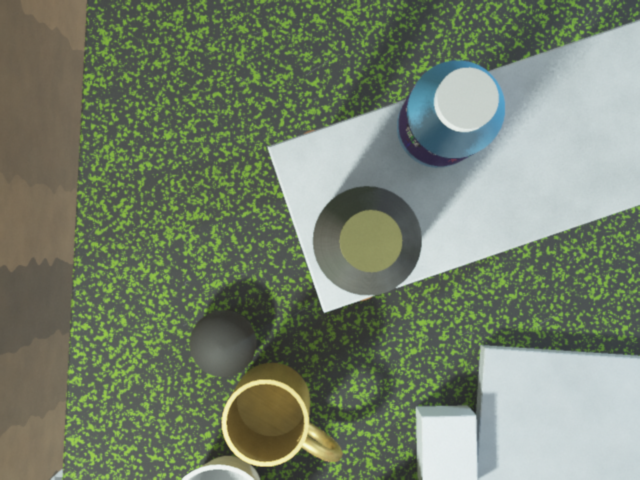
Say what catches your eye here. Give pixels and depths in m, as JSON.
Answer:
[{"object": "mug", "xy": [273, 418], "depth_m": 0.936}]

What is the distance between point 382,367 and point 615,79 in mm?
376

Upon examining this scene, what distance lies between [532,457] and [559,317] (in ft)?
0.41

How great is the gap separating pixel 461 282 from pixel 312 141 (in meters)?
0.33

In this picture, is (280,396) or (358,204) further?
(280,396)

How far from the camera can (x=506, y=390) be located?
91.5 cm

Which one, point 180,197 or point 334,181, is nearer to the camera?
point 334,181

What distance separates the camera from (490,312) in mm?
940

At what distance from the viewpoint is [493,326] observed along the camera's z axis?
0.94 meters

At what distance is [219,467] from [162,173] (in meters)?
0.26

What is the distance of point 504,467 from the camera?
0.92 meters

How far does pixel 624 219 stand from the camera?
94.0cm

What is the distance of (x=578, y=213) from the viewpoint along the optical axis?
0.66 metres

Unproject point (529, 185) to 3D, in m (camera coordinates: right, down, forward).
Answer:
(0.128, -0.033, 0.656)

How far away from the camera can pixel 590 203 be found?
2.151 feet

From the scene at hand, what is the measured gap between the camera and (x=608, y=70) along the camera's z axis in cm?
65.6

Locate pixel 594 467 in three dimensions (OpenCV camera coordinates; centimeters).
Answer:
(23.4, 19.4, 91.5)

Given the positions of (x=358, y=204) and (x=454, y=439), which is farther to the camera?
(x=454, y=439)
